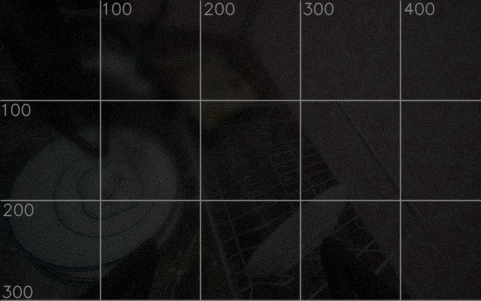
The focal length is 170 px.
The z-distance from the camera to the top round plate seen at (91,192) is 25.7 cm.
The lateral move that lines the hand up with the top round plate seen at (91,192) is 22.8 cm left.
